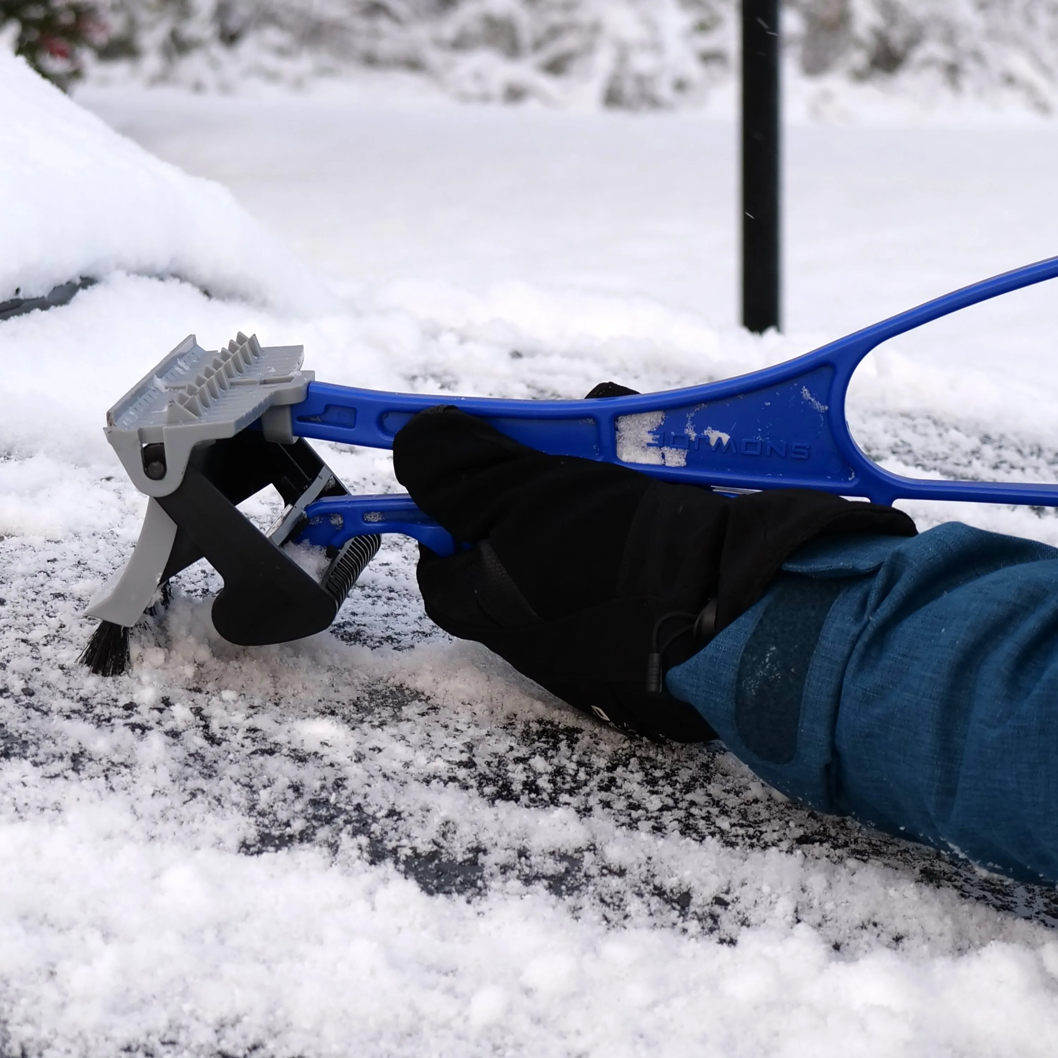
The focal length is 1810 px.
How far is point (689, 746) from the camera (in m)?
0.725
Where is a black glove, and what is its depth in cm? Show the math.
Pixel: (597, 560)
Endpoints: (398, 479), (910, 534)
Apparent size = sqrt((910 - 398)^2 + (534 - 479)^2) = 515 px
Actual size: about 19.5 cm
Depth = focal length * actual size / apparent size = 1810 * 19.5 / 515 = 68.5 cm
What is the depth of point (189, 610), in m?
0.774
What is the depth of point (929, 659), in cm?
60.4
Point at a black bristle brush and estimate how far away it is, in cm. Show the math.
Pixel: (116, 641)
Endpoints: (90, 669), (171, 586)
Apparent size = sqrt((171 - 90)^2 + (669 - 586)^2) = 116 px
Actual size: about 4.8 cm
Depth = focal length * actual size / apparent size = 1810 * 4.8 / 116 = 74.9 cm
